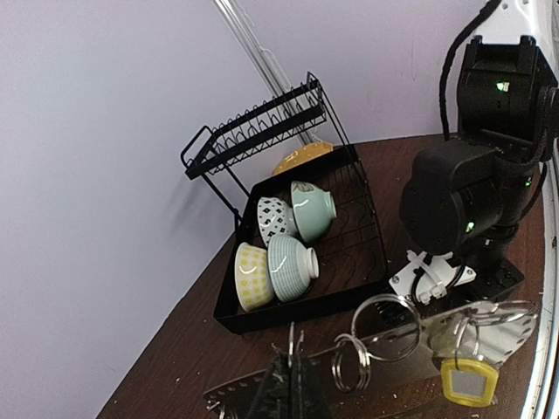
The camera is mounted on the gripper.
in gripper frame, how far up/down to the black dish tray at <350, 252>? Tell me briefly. It's 17.7 centimetres down.
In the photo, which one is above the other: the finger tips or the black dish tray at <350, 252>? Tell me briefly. In the photo, the black dish tray at <350, 252> is above the finger tips.
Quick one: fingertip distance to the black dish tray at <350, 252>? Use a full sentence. The black dish tray at <350, 252> is located 41.8 centimetres from the end effector's fingertips.
